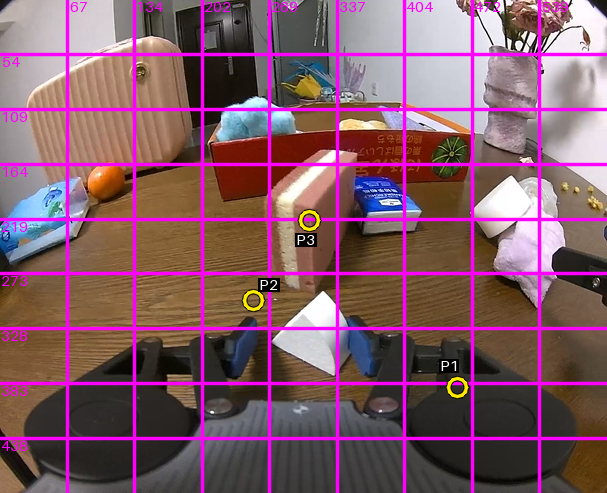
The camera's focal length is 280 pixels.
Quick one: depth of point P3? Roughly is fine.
approx. 15 cm
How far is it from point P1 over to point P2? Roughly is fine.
approx. 15 cm
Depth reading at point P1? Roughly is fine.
approx. 6 cm
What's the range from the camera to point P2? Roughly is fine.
approx. 19 cm
